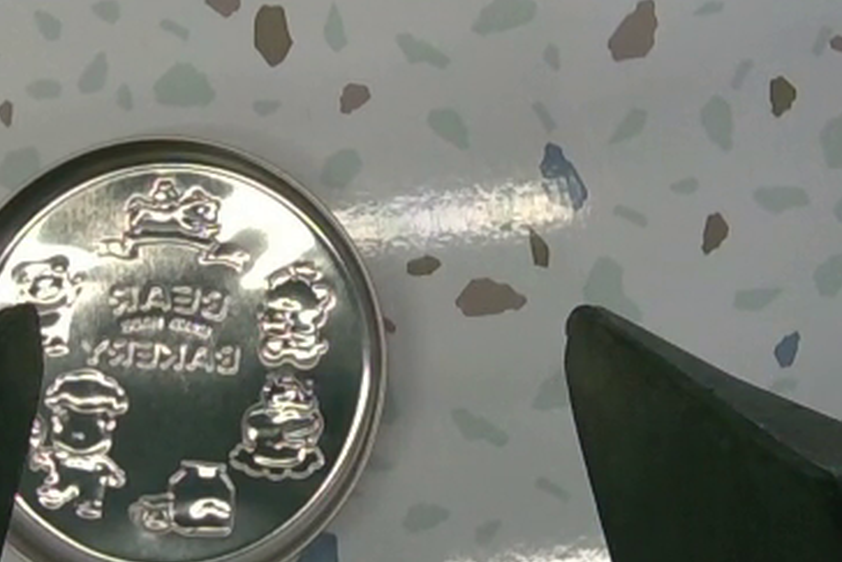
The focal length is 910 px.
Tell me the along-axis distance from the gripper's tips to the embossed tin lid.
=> Looks like 7.3 cm.
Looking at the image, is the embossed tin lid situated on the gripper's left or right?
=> That's left.
